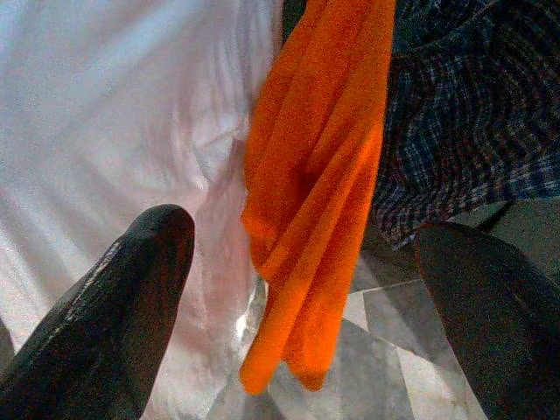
<question>Please tell me whether the spot at pixel [230, 407] or the spot at pixel [242, 133] is farther from the camera.</question>
<answer>The spot at pixel [230, 407].</answer>
<question>Are the camera and the spot at pixel [166, 72] separated by more than 40 cm? Yes or no?</question>
<answer>No.</answer>
<question>If you measured from the camera, how much farther would the spot at pixel [379, 300] be than the spot at pixel [168, 151]? No need to be exact.</question>
<answer>60 cm.</answer>
<question>I need to know which is nearer the camera, the spot at pixel [525, 23] or the spot at pixel [511, 255].</question>
<answer>The spot at pixel [511, 255].</answer>
